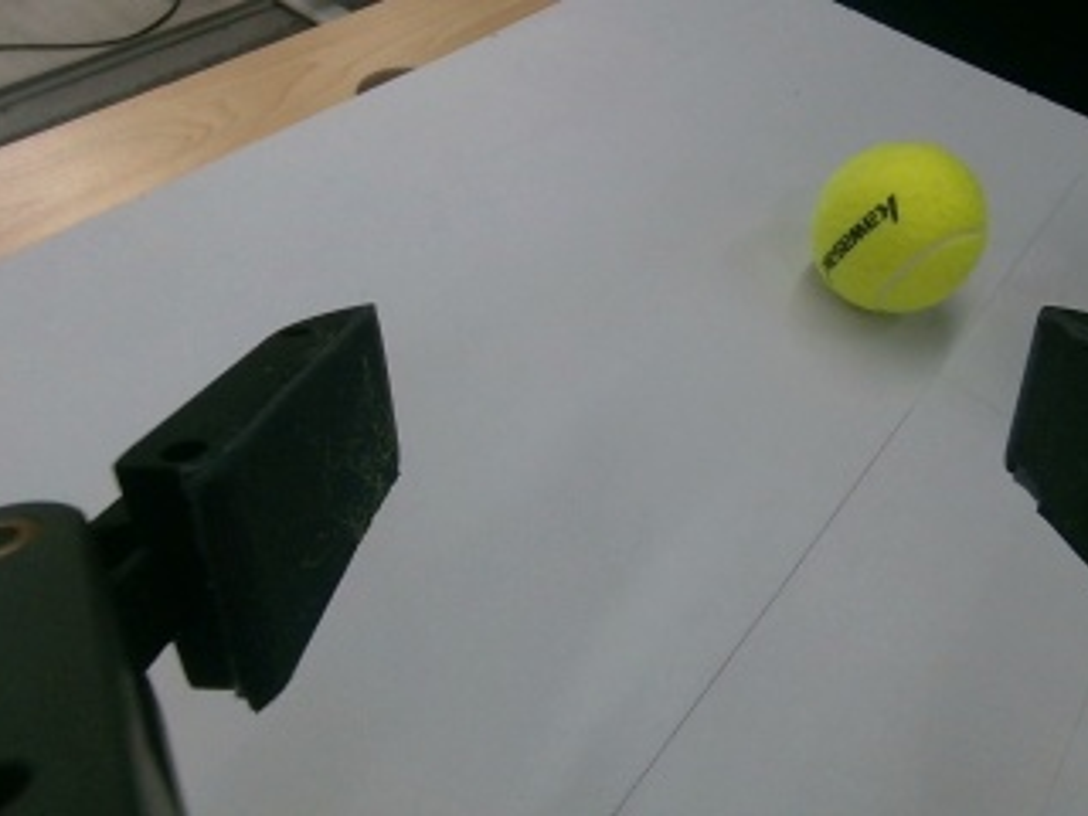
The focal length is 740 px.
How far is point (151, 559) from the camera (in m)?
0.07
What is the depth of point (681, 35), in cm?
43.0
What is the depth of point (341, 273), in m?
0.29
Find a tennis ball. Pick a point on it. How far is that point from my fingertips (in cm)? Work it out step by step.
Where the fingertips would meet: pixel (688, 376), depth ≈ 10.8 cm
Tennis ball: pixel (902, 222), depth ≈ 26.4 cm
Forward = object depth − fingertip depth = 26.4 − 10.8 = 15.6 cm
Right of the fingertips ≈ 8.4 cm
Down from the fingertips ≈ -6.2 cm
Straight-line distance = √(forward² + right² + down²) = √(15.6² + 8.4² + (-6.2)²) = 18.8 cm
